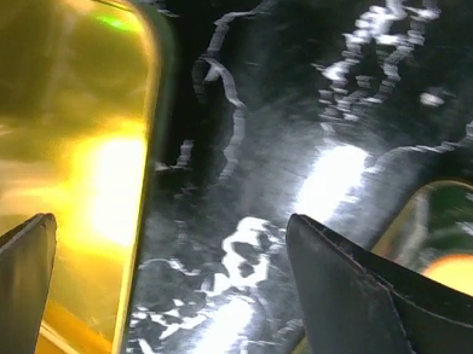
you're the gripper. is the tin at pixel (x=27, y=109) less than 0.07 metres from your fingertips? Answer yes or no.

no

